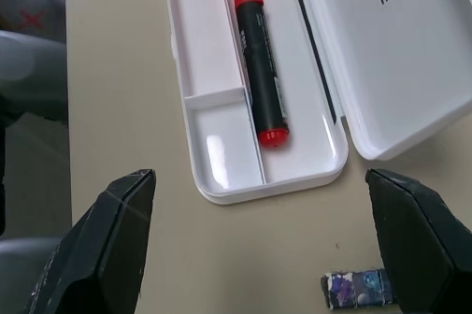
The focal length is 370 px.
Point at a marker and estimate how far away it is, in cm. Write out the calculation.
Location: (272, 131)
Edge pixels: (244, 60), (272, 54)
Apparent size = sqrt((272 - 244)^2 + (60 - 54)^2) = 29 px
Real size: about 1.7 cm
Distance from the camera = focal length * real size / apparent size = 370 * 1.7 / 29 = 21.7 cm
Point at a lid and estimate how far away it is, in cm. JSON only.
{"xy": [411, 37], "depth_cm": 16.1}
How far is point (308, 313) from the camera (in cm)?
19.0
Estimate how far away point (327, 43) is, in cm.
21.8
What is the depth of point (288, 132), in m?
0.208
